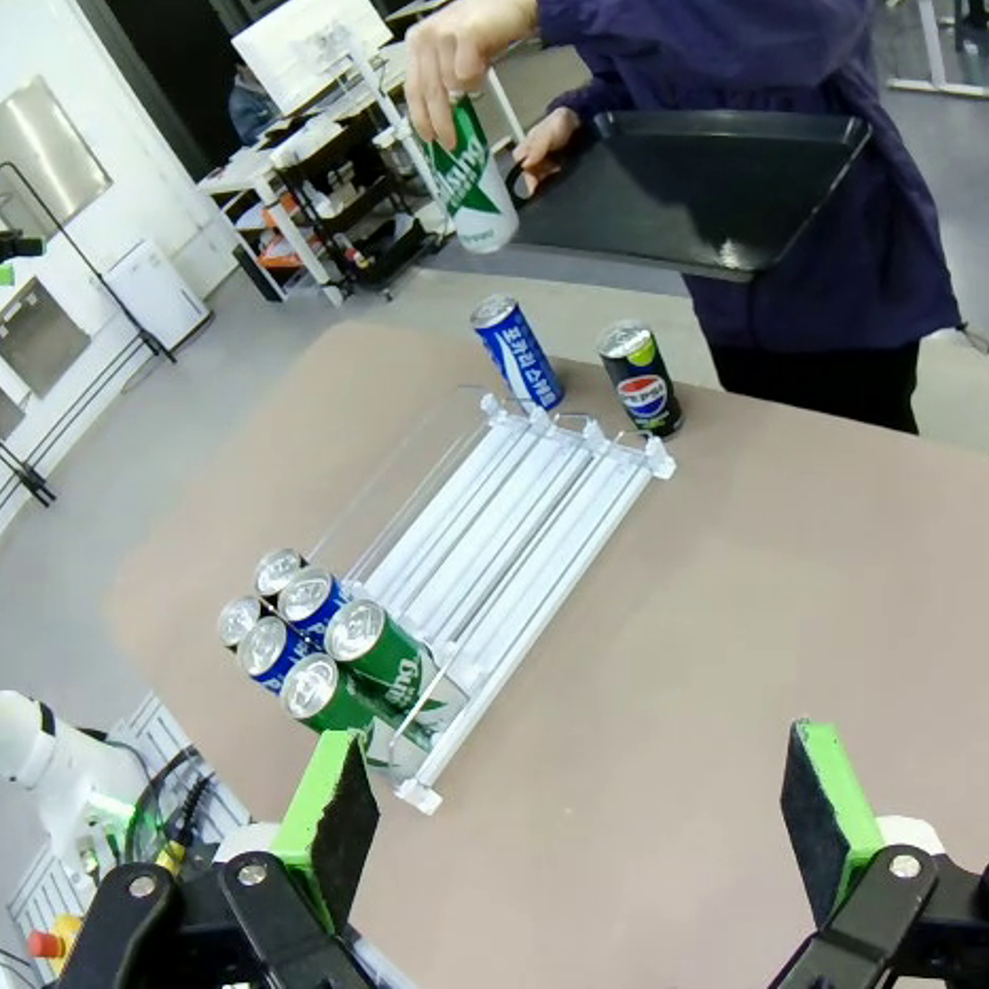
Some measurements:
[request] If someone blew on the tray @ column 712, row 193 from the side facing away from the middle of the photo, which way would it drift in the image, right or left?
[reply] left
[request] If you swept your gaze across the photo from one side edge to the other, which edge, right or left, should you start from to reach the tray @ column 712, row 193 as early as possible?
[reply] right
